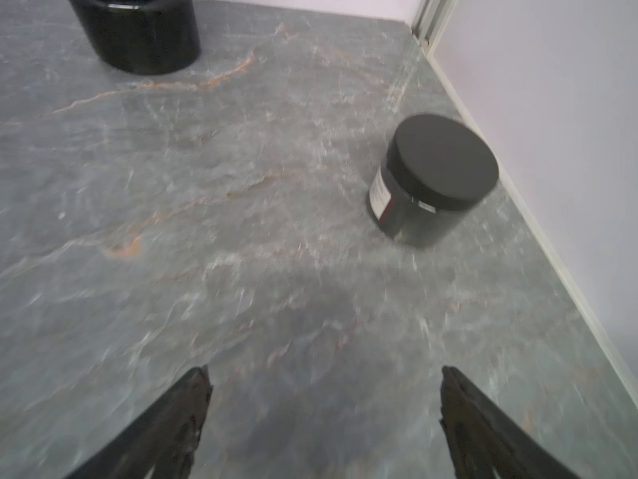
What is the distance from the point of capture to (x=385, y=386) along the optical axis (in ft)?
0.519

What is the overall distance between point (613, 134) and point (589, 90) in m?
0.044

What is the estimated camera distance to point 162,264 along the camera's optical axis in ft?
0.558

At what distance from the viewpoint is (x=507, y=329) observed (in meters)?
0.188

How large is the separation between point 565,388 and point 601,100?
21.8cm

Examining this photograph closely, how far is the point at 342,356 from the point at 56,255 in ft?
0.598

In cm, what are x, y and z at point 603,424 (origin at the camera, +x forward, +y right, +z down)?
(16.9, 17.7, 10.8)

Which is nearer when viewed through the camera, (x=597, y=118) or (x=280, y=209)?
(x=280, y=209)

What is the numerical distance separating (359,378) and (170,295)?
0.122 meters

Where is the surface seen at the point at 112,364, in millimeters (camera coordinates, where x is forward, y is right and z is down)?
(142, -108, 61)

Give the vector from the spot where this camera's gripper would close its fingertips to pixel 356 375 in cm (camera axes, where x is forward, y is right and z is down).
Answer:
(6.2, 2.1, 2.5)

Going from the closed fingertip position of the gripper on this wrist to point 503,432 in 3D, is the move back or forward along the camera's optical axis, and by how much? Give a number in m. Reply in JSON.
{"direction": "back", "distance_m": 0.030}

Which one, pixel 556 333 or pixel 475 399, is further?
pixel 556 333

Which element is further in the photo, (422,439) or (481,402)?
(422,439)

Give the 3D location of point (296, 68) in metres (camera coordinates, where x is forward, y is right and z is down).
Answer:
(0.291, -0.025, -0.176)

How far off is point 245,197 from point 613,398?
28.1 centimetres

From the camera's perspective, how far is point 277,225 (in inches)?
7.74

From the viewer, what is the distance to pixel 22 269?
0.156 m

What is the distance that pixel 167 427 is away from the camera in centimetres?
7.4

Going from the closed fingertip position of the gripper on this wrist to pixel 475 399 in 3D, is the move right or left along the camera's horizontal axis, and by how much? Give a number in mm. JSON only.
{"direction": "right", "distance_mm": 44}

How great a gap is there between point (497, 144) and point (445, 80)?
12.7 cm

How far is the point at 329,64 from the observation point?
0.305 metres

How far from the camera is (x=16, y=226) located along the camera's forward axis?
0.547 feet

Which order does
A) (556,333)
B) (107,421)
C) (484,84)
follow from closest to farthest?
(107,421), (556,333), (484,84)

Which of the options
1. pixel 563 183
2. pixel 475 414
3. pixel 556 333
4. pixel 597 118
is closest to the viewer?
pixel 475 414

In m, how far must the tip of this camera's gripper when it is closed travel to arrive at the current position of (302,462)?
0.068

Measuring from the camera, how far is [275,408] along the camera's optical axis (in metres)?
0.145
